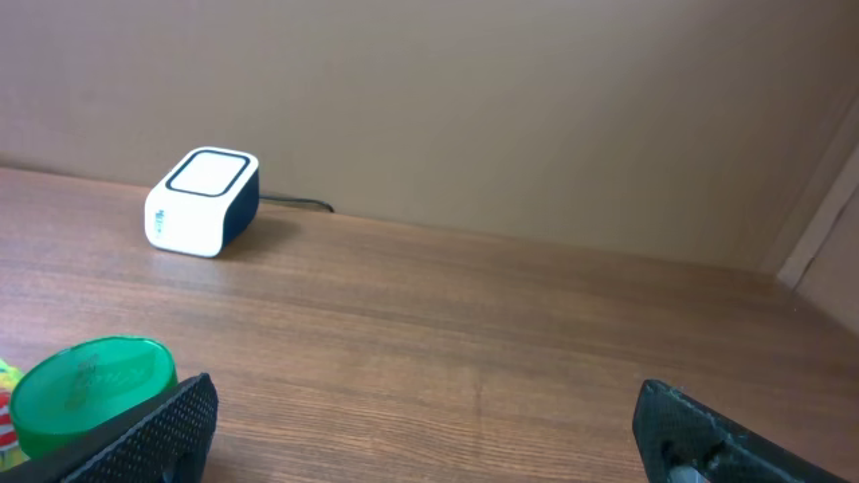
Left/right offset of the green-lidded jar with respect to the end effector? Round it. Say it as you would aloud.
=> Sixteen centimetres left
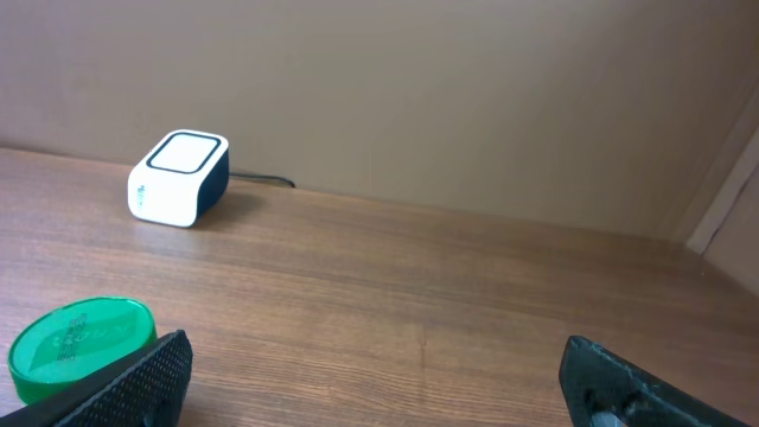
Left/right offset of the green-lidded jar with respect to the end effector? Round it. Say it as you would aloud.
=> Sixteen centimetres left
